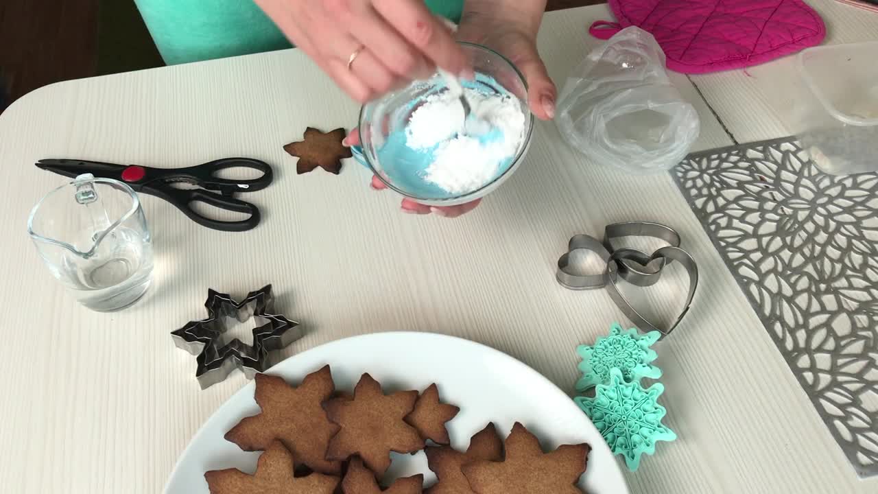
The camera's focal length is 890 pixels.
The black-handled scissors have a depth from the camera of 29.0 inches.
From where the picture was taken, the clear plastic bag is about 31.3 inches away.
The camera depth at the glass mixing bowl is 26.4 inches.
From where the picture was taken, the glass measuring cup is about 27.4 inches away.
The actual distance between the black-handled scissors seen at (182,175) and the glass measuring cup seen at (94,241) is close to 3.5 inches.
Relative to the camera, point (739,304) sits at a depth of 26.8 inches.
The photo places point (407,395) at a depth of 24.2 inches.
The camera sees point (630,111) at a depth of 31.3 inches.
